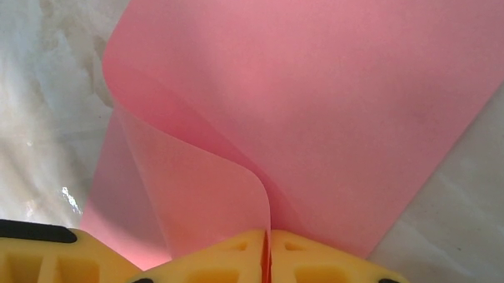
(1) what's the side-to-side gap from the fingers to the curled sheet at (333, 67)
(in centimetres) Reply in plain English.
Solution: Looks like 1.5 cm right.
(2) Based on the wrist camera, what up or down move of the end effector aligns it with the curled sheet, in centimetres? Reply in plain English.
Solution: Target offset 5.0 cm up.
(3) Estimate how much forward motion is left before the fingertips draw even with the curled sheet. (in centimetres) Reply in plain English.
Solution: 0.5 cm ahead.
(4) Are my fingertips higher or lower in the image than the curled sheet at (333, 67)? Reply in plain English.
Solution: In the image, the fingertips appear lower than the curled sheet at (333, 67).
